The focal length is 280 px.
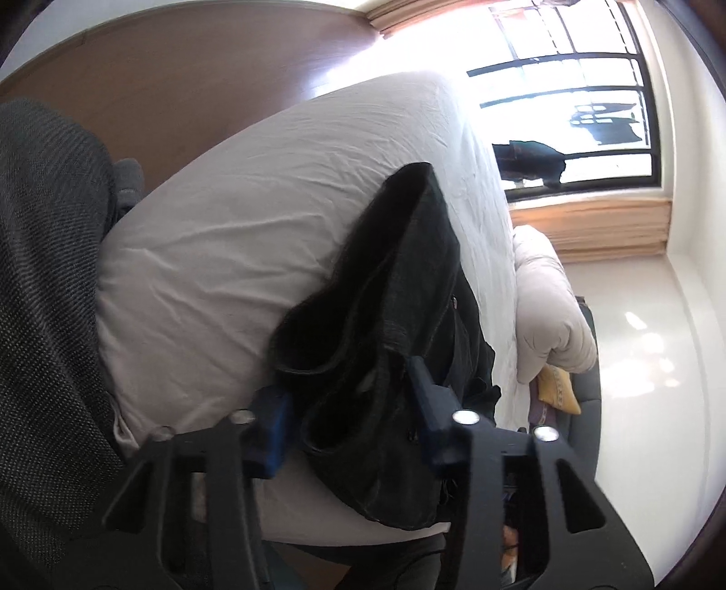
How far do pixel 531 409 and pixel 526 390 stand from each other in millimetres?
210

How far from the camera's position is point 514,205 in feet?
8.750

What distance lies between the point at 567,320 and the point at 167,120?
1.872 metres

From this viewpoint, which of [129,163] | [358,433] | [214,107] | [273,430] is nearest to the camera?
[273,430]

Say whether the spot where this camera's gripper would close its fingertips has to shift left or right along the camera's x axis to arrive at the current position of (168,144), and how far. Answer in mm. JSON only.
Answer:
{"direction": "left", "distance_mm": 597}

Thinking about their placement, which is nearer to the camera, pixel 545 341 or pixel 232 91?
pixel 232 91

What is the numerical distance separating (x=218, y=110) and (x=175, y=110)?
175 mm

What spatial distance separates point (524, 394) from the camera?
1405mm

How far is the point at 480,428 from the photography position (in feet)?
0.234

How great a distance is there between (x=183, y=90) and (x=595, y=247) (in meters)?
3.716

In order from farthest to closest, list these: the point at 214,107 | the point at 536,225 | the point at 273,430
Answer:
the point at 536,225 → the point at 214,107 → the point at 273,430

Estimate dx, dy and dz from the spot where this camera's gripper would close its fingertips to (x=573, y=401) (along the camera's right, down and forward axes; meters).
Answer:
(1.561, 0.710, 1.338)

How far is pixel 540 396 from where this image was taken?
5.023ft

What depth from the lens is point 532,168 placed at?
1776mm

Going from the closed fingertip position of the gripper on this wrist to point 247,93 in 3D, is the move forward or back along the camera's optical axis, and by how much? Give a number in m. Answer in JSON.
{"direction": "forward", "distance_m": 0.719}

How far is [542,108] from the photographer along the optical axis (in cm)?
170.5

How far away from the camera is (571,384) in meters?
1.717

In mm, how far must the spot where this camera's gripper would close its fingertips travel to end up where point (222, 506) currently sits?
92

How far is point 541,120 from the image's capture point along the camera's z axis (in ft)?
5.938

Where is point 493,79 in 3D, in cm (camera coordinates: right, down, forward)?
(121.3, -191.4, 168.3)

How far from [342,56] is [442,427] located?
78.01 inches

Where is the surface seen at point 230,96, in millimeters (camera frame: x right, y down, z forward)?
(-477, -770, 797)

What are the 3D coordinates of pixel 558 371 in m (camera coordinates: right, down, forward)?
(1.470, 0.533, 1.606)

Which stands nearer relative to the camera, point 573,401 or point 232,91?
point 232,91

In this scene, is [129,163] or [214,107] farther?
[214,107]

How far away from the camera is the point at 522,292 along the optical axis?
1.364 m

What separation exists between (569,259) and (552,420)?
2131 millimetres
